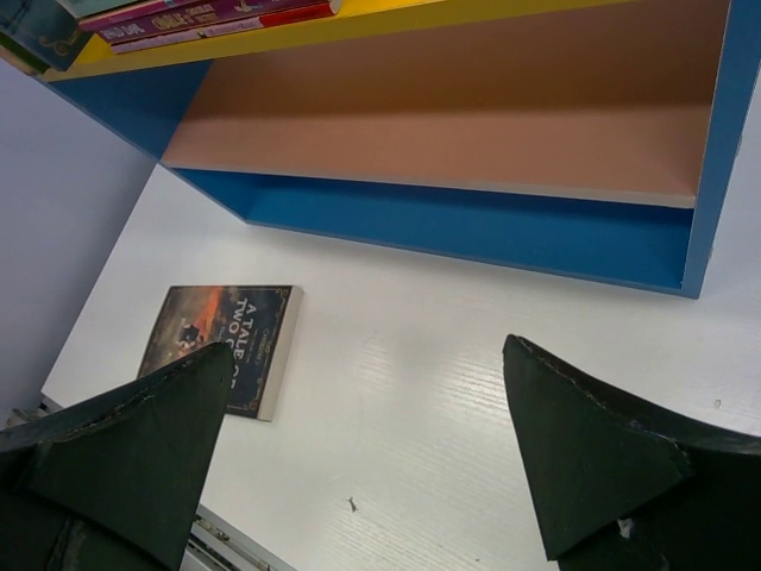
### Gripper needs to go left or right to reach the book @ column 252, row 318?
left

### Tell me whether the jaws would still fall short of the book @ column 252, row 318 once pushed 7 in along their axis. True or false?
true

